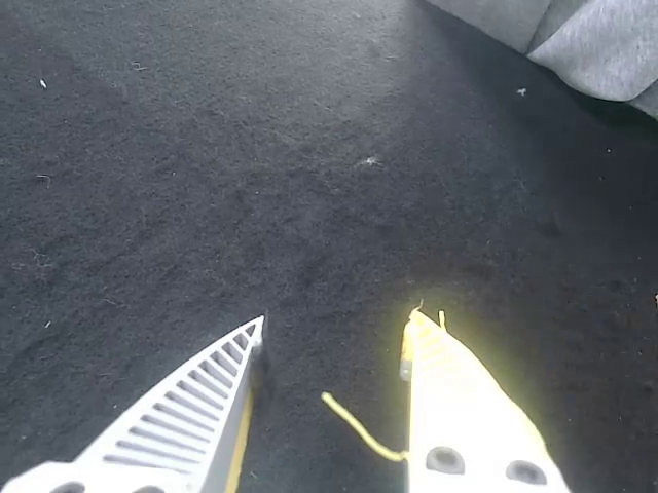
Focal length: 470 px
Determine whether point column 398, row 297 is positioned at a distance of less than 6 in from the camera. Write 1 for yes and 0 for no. 0
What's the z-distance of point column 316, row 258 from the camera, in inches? Somewhere near 9.3 in.
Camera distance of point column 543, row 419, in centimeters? Maybe 20.8 cm.
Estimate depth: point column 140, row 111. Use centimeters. It's about 27.4 cm away.
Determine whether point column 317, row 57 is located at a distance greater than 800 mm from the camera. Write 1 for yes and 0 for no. 0
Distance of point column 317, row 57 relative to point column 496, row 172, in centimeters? Looks like 15.0 cm.
